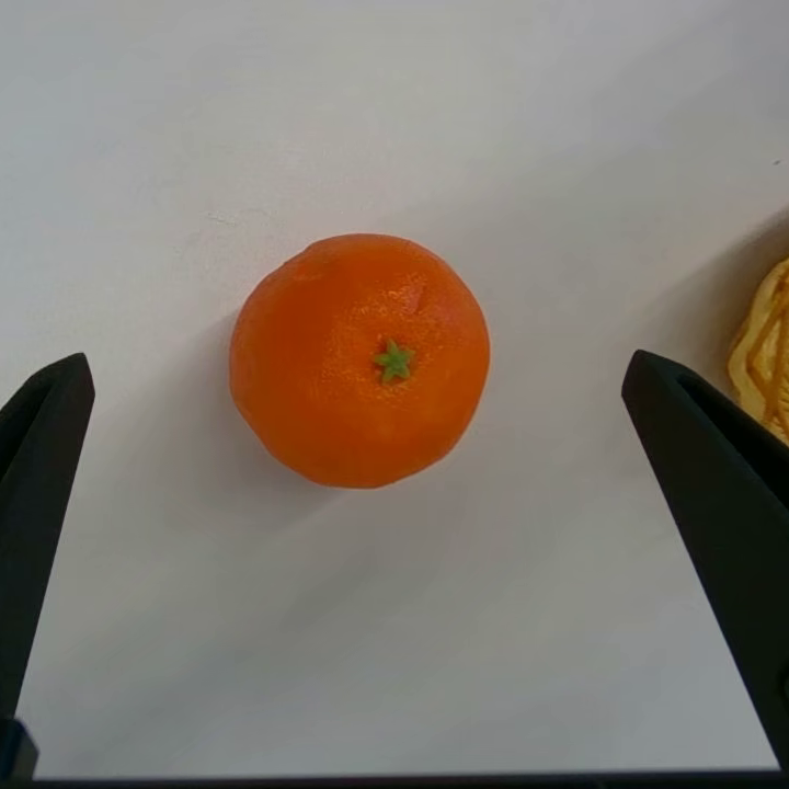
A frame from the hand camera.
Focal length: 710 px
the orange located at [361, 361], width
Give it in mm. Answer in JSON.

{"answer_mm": 73}

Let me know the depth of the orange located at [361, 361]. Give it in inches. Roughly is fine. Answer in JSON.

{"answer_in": 7}

